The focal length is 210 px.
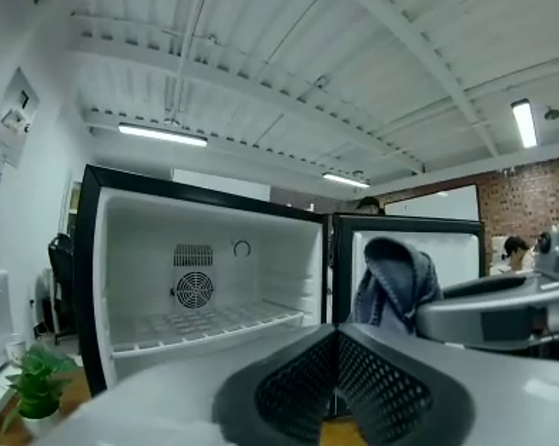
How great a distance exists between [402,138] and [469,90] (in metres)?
1.335

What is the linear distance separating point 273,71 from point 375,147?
1940 mm

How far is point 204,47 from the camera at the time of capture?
1.735 metres

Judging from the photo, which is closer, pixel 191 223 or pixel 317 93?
pixel 191 223

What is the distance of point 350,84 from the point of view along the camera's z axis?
2001 mm

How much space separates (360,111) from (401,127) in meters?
0.714

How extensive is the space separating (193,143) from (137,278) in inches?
113.91

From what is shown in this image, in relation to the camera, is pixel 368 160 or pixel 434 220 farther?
pixel 368 160

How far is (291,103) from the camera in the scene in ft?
7.838

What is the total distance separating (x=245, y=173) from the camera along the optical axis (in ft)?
12.960

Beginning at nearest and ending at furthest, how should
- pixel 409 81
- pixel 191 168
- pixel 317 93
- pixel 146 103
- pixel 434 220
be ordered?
pixel 434 220
pixel 409 81
pixel 317 93
pixel 146 103
pixel 191 168

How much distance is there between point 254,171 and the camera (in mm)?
3990

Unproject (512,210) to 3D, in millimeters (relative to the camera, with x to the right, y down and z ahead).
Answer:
(3242, -159, 1939)

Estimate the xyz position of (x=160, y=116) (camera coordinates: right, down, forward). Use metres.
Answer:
(-1.829, -1.544, 2.949)

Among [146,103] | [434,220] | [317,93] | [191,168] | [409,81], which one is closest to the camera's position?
[434,220]

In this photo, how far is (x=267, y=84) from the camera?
221.5 centimetres

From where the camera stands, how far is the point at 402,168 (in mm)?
3781

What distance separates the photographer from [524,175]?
1.788m

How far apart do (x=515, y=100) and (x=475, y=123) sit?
0.587 m

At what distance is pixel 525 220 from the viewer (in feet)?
5.713

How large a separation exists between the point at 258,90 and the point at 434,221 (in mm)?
2409

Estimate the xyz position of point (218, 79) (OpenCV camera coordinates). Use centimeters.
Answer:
(-69.2, -147.9, 202.8)

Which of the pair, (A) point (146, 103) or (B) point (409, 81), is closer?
(B) point (409, 81)
